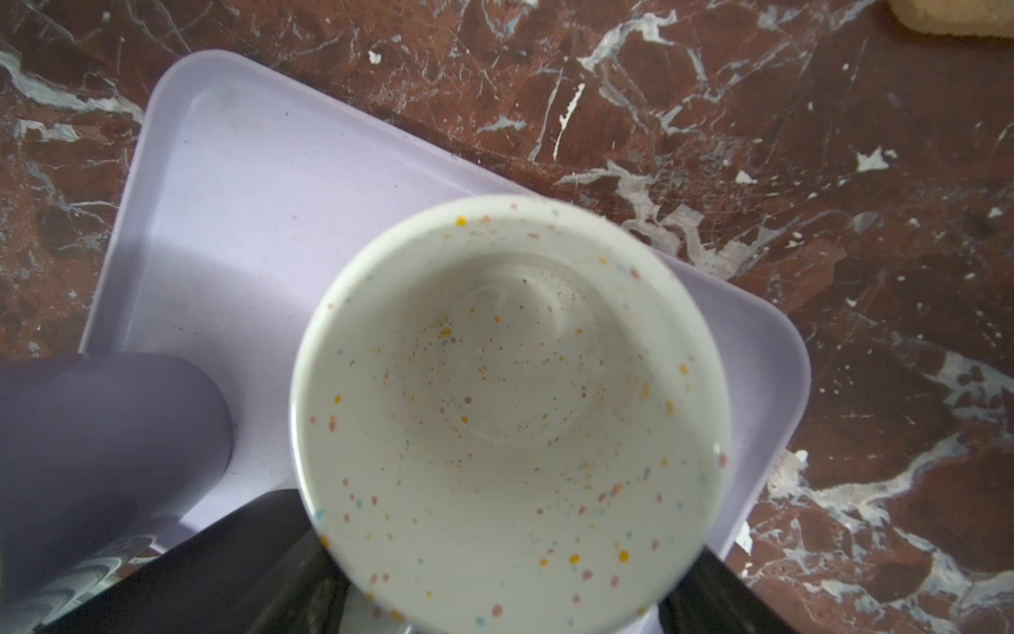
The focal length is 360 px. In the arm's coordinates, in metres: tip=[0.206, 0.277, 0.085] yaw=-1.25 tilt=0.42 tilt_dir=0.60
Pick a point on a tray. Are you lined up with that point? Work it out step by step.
Tray: pixel (269, 179)
Spot straight below the gripper: (509, 421)
Offset right in the picture ≈ -0.114 m
Offset up in the picture ≈ 0.108 m
Picture right, in the arm's axes = (cos(yaw), sin(yaw)) = (cos(-1.25), sin(-1.25)) = (0.315, -0.949)
Picture up, in the arm's axes = (-sin(yaw), cos(yaw)) = (0.949, 0.315)
Move = offset right × picture right + offset up × picture up = -0.114 × (0.315, -0.949) + 0.108 × (0.949, 0.315) = (0.067, 0.142) m
New position = tip + move = (0.206, 0.277) + (0.067, 0.142) = (0.273, 0.419) m
Distance to move = √(0.067² + 0.142²) = 0.157 m
Lined up (within 0.02 m)? 0.157 ≥ 0.02, so no
